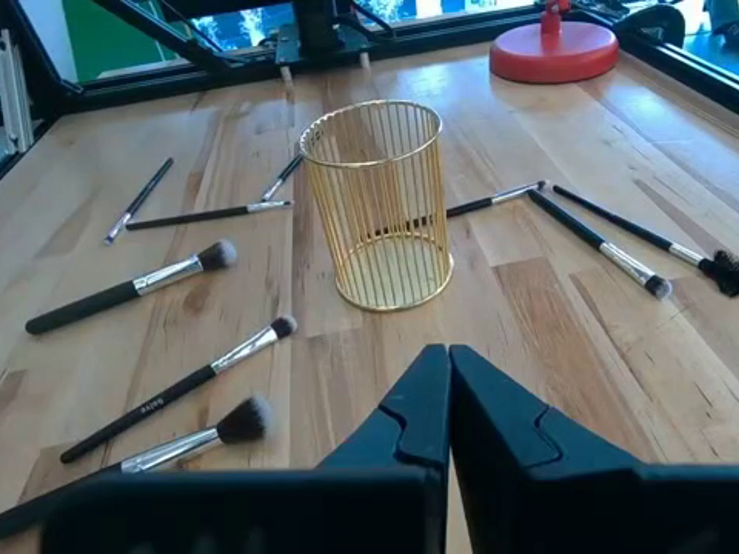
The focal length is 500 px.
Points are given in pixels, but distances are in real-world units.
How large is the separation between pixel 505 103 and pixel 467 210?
21.3cm

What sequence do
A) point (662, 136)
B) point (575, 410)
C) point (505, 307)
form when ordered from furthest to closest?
point (662, 136) > point (505, 307) > point (575, 410)

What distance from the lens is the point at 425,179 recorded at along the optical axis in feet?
0.911

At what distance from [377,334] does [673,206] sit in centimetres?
23.6

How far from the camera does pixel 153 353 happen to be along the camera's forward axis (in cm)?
31.9

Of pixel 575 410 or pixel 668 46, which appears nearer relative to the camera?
pixel 575 410

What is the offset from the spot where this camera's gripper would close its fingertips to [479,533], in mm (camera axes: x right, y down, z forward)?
(-1, 22, -29)

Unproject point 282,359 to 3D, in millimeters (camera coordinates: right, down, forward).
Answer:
(-50, 48, 297)

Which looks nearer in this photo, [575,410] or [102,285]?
[575,410]

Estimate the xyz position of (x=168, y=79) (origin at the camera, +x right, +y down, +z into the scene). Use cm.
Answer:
(-27.9, -27.7, 72.0)

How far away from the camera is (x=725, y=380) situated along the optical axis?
23.4cm

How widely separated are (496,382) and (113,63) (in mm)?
903

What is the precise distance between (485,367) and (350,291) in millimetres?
228

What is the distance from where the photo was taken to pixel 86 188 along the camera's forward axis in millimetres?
520

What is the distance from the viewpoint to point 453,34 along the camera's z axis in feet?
2.333

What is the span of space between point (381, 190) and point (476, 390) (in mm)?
193

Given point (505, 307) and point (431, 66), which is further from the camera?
point (431, 66)

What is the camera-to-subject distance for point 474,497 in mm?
81

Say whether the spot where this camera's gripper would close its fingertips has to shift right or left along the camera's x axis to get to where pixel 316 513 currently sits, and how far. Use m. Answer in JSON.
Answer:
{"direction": "left", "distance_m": 0.022}

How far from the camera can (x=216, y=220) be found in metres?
0.433

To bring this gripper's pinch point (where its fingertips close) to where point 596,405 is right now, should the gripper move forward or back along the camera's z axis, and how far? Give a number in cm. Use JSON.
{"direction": "forward", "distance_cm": 13.0}

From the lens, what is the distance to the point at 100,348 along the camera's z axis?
33.1 cm

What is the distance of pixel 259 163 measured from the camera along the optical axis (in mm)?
504

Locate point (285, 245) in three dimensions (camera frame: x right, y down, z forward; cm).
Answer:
(-6.3, -2.4, 38.8)

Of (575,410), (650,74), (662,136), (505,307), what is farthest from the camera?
(650,74)

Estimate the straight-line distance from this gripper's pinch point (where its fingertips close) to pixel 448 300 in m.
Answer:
0.207

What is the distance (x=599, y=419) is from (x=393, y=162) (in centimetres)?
16.1
